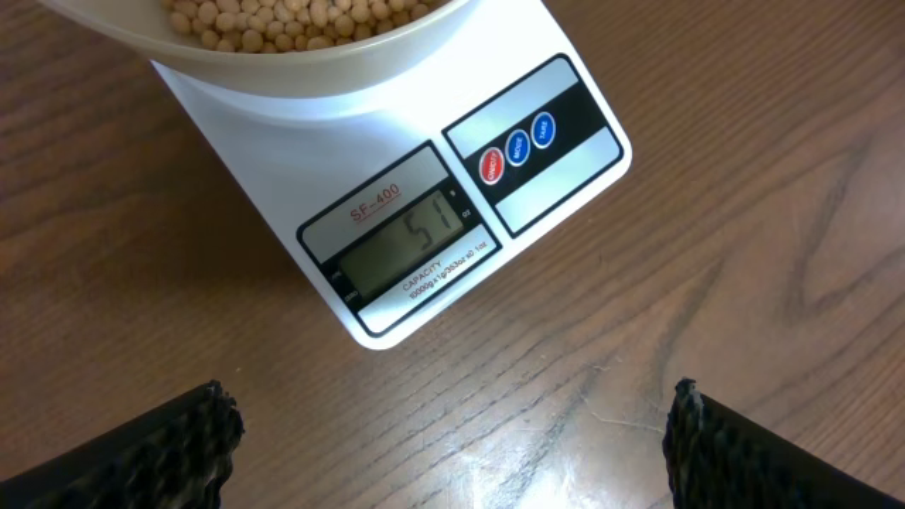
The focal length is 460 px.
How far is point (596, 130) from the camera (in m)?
0.211
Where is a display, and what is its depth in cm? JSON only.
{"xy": [426, 226], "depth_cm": 19.4}
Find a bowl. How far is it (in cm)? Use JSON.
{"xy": [341, 69], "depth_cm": 12.0}
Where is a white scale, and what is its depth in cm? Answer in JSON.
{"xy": [410, 177], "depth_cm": 19.2}
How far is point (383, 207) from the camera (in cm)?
19.0
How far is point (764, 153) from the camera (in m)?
0.241
